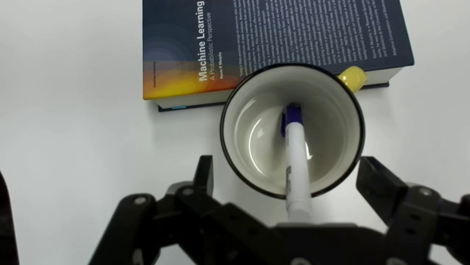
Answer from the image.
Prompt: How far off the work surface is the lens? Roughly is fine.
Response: The camera is at 27 cm.

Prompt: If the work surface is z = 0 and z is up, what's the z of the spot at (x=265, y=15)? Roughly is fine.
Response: Its height is 4 cm.

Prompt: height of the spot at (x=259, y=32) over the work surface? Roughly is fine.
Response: Its height is 4 cm.

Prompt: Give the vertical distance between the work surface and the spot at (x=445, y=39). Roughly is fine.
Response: It's 0 cm up.

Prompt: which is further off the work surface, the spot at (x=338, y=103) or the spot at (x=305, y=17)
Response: It's the spot at (x=338, y=103).

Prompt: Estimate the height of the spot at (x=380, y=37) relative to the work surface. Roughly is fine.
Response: It's 4 cm up.

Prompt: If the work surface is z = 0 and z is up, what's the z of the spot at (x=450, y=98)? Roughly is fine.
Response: Its height is 0 cm.

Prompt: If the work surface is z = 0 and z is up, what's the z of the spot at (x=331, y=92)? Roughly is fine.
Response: Its height is 8 cm.

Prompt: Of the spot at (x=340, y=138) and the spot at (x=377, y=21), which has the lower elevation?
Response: The spot at (x=377, y=21) is lower.

